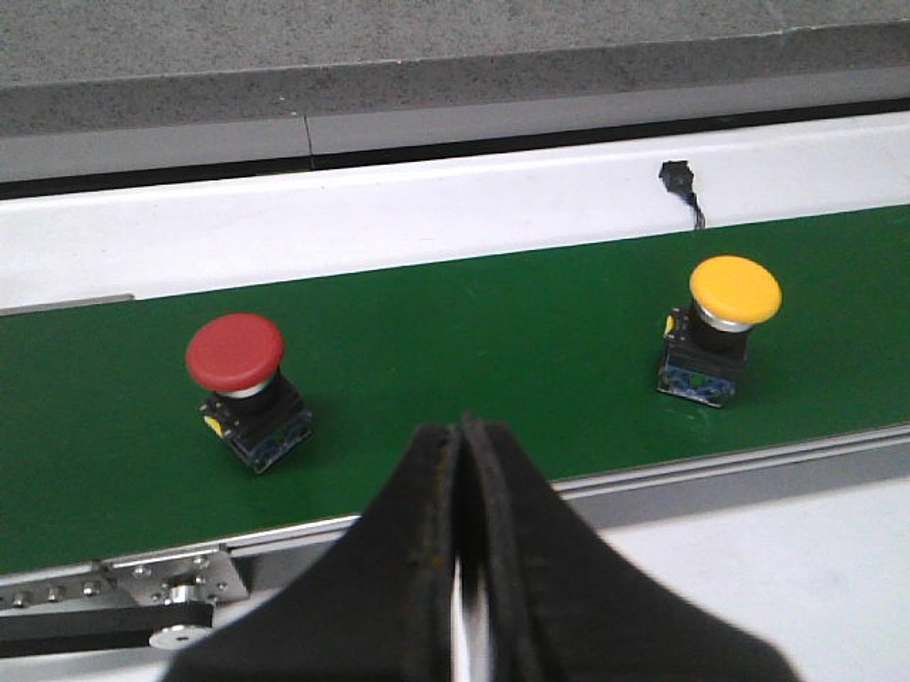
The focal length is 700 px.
Is the breadth of the red button at (235,351) smaller than 8 cm?

Yep

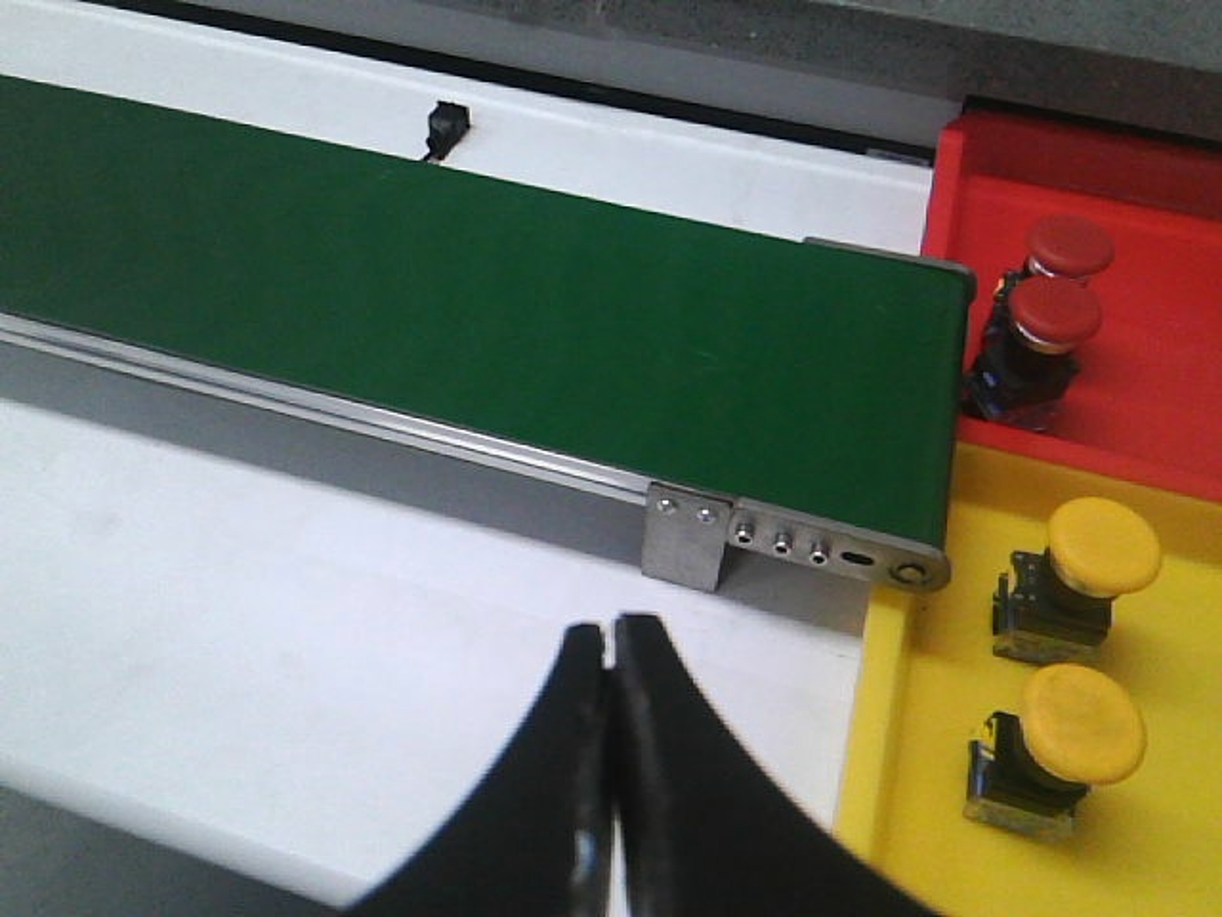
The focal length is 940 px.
Is the breadth of the yellow cap at (1083,730) smaller than 5.5 cm?

Yep

